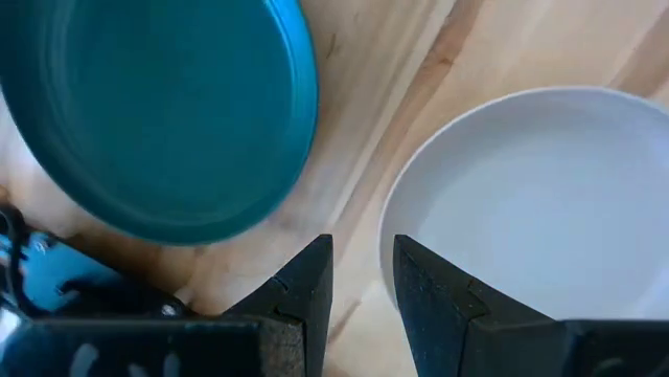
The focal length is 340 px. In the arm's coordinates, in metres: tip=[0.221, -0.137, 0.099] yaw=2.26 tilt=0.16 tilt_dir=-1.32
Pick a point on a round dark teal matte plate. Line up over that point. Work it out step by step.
Round dark teal matte plate: at (161, 88)
Spot straight below the gripper: (379, 171)
Gap right in the picture ~ -0.140 m
Gap up in the picture ~ 0.053 m
Picture right, in the arm's axes = (cos(yaw), sin(yaw)) = (cos(2.26), sin(2.26)) = (-0.636, 0.772)
Picture up, in the arm's axes = (-sin(yaw), cos(yaw)) = (-0.772, -0.636)
Move = gap right * picture right + gap up * picture up = -0.140 * (-0.636, 0.772) + 0.053 * (-0.772, -0.636) = (0.048, -0.142) m
Goal = tip + move = (0.221, -0.137) + (0.048, -0.142) = (0.269, -0.279) m
Length of the move = sqrt(0.048**2 + (-0.142)**2) = 0.150 m
Lined up before the move (within 0.02 m)? 0.150 >= 0.02, so no
